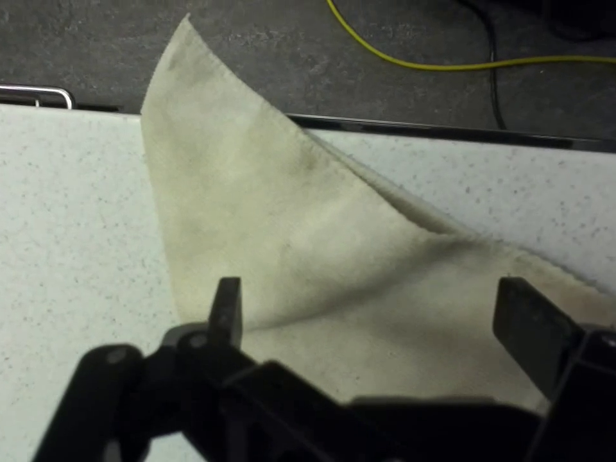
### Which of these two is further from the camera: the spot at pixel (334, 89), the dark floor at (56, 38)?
Comparing the dark floor at (56, 38) and the spot at pixel (334, 89), the more distant object is the dark floor at (56, 38).

